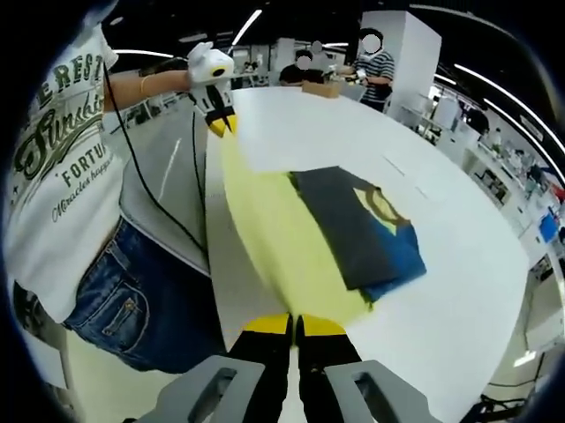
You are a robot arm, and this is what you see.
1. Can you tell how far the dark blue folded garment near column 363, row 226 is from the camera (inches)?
13.1 in
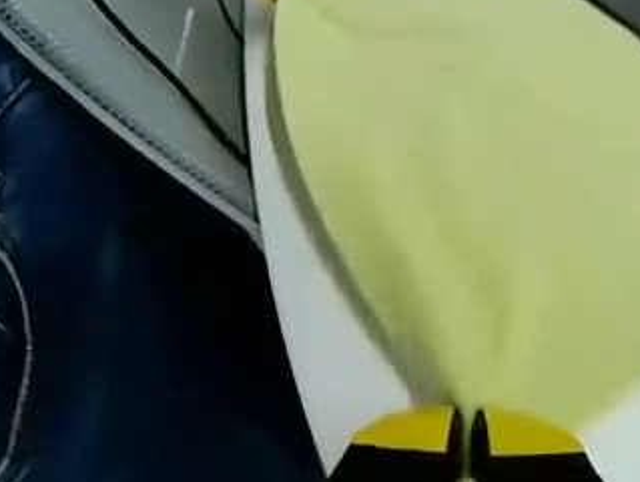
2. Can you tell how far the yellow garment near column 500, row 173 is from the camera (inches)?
6.1 in
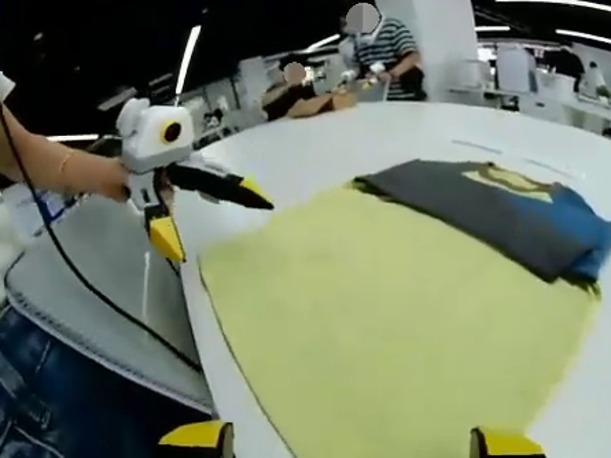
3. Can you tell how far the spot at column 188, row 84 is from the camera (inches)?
182.8 in
